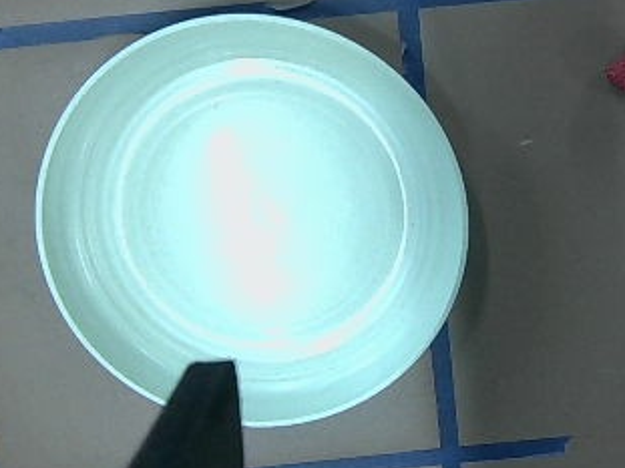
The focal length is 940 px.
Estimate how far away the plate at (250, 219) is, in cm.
43.0
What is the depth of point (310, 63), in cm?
43.0
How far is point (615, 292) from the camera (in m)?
0.47
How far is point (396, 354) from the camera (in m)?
0.46
